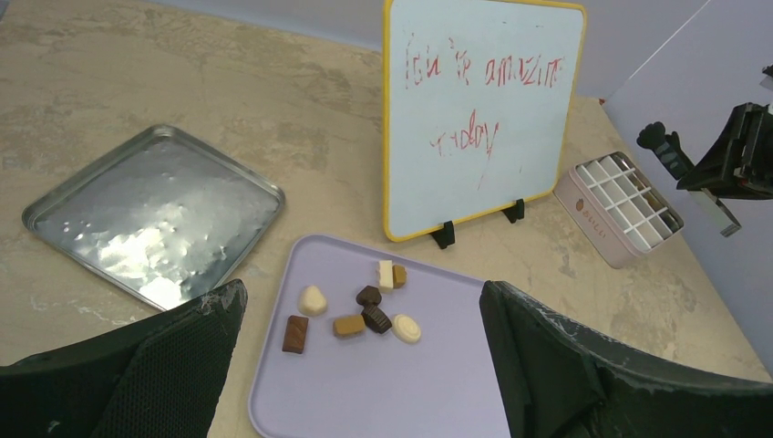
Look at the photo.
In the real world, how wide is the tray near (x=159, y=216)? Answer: 19 cm
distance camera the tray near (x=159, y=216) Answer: 42 cm
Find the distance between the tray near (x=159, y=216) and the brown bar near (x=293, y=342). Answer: 20 cm
